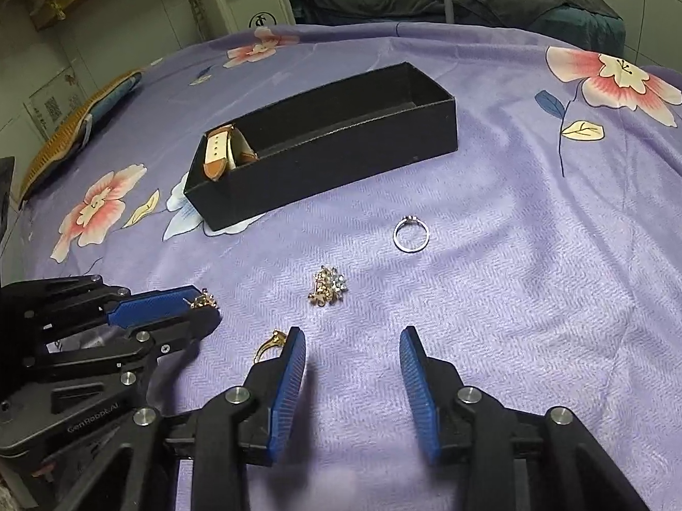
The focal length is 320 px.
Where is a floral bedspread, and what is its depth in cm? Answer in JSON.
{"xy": [588, 272], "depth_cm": 11.8}
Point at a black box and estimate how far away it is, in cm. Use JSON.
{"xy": [364, 125], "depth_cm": 18.9}
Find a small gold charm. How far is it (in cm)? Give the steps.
Location: (329, 284)
Endpoints: (323, 305), (335, 268)
Span in pixels = sqrt((335 - 323)**2 + (305 - 268)**2) = 39 px
Real span ~ 2.1 cm
Distance from the camera = focal length * real span / span in pixels = 320 * 2.1 / 39 = 17.2 cm
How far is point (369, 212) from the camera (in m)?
0.195
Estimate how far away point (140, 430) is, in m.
0.057
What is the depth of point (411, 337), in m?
0.116
